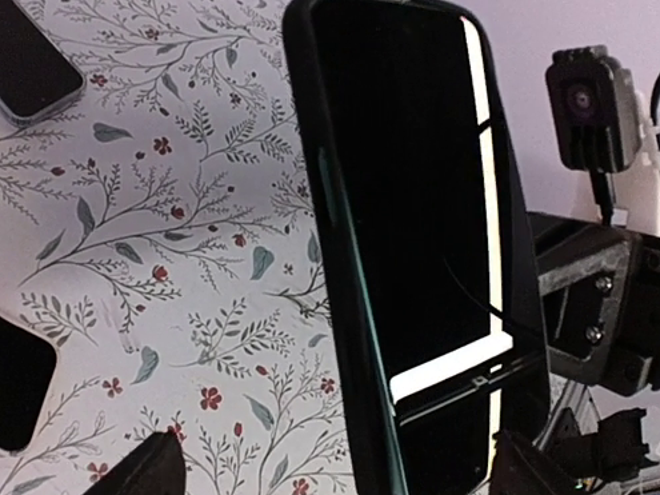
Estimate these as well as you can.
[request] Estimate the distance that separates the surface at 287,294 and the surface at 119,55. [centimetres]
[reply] 25.8 cm
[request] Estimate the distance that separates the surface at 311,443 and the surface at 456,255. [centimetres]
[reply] 25.5 cm
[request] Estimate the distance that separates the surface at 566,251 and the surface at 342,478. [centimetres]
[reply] 26.2 cm
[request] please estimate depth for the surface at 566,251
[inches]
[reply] 6.3 in
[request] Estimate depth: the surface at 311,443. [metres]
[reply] 0.328 m
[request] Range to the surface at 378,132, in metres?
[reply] 0.108 m
